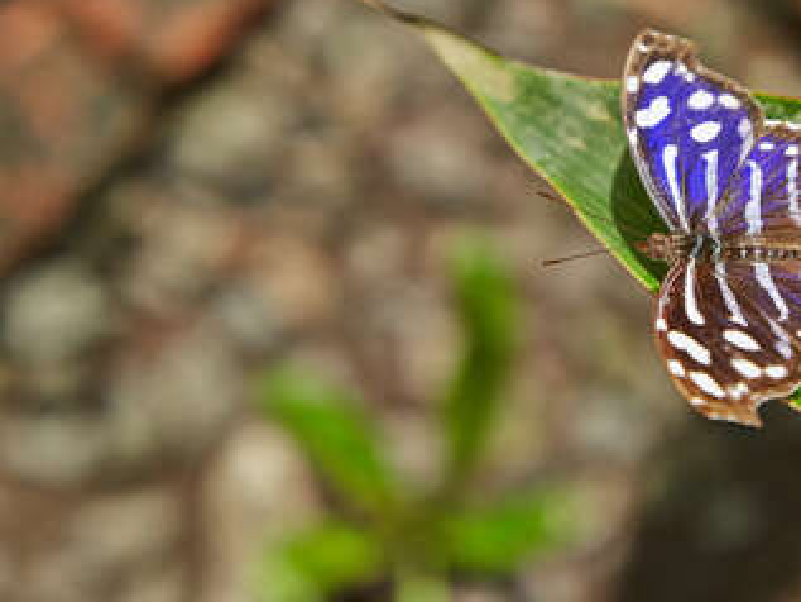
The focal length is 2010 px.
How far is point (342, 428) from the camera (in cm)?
42.3
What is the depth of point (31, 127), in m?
0.452
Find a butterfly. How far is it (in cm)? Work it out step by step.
Position in the image: (749, 233)
Edges: (673, 36), (799, 385)
Apparent size = sqrt((799 - 673)^2 + (385 - 36)^2) = 371 px
Real size ≈ 5.1 cm
Distance from the camera = focal length * real size / apparent size = 2010 * 5.1 / 371 = 27.6 cm
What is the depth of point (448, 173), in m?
0.489
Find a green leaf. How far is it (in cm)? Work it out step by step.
Position in the image: (478, 350)
Edges: (466, 474), (486, 239)
Apparent size = sqrt((486 - 466)^2 + (474 - 239)^2) = 236 px
Real size ≈ 4.9 cm
Distance from the camera = focal length * real size / apparent size = 2010 * 4.9 / 236 = 41.7 cm
